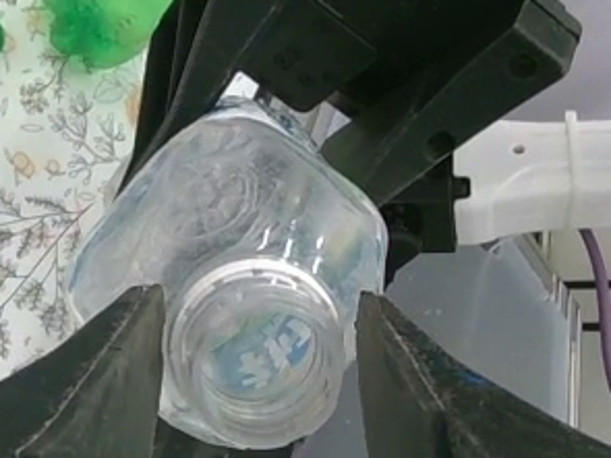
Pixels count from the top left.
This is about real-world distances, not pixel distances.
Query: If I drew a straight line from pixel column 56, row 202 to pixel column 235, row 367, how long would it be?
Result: 12.1 inches
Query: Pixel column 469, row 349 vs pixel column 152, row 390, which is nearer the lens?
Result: Pixel column 152, row 390
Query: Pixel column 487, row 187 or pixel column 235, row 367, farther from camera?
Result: Pixel column 487, row 187
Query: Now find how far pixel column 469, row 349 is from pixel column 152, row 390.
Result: 26.8 inches
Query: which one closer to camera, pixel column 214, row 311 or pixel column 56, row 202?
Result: Pixel column 214, row 311
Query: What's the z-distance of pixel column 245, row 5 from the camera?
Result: 8.4 inches
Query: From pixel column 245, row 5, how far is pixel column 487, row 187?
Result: 10.9 inches
